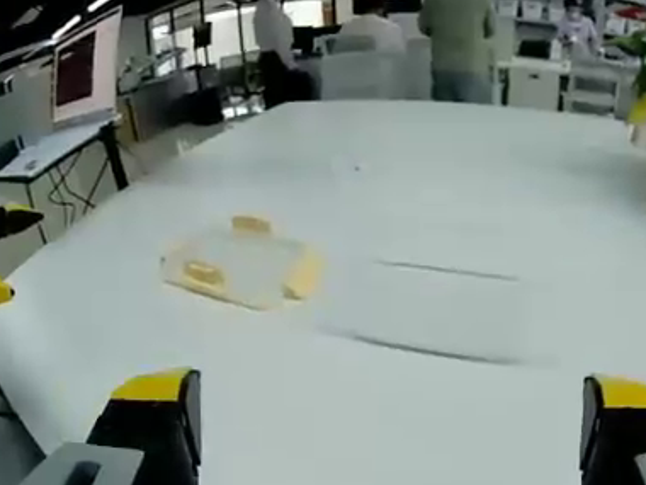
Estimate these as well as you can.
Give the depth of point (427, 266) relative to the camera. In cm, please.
35.9 cm.

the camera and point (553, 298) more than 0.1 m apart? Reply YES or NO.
YES.

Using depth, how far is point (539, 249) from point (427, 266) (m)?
0.134 m.

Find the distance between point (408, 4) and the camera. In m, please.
2.744 m.

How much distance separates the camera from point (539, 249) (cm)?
34.9 cm.

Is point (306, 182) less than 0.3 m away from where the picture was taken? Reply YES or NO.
NO.

